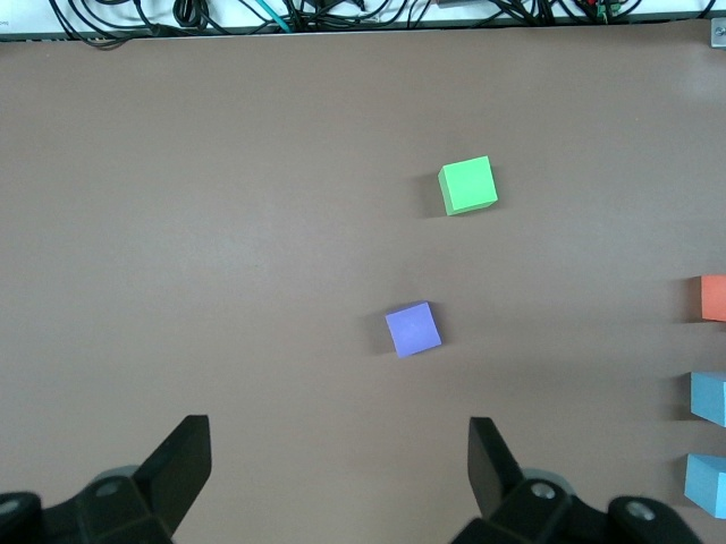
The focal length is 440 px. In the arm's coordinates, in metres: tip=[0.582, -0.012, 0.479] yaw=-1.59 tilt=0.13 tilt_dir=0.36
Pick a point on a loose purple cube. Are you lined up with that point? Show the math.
Loose purple cube: pixel (411, 330)
Where the gripper would land: (377, 330)
Gap right in the image ≈ 0.047 m
Gap up in the image ≈ 0.005 m
Image right, in the arm's axes = (cos(yaw), sin(yaw)) = (cos(-1.59), sin(-1.59)) = (-0.019, -1.000)
Image up, in the arm's axes = (-sin(yaw), cos(yaw)) = (1.000, -0.019)
Move = gap right * image right + gap up * image up = 0.047 * (-0.019, -1.000) + 0.005 * (1.000, -0.019) = (0.004, -0.047) m
New position = tip + move = (0.582, -0.012) + (0.004, -0.047) = (0.586, -0.059) m
Length of the move = sqrt(0.004^2 + (-0.047)^2) = 0.047 m
Lined up (within 0.02 m)? 0.047 >= 0.02, so no
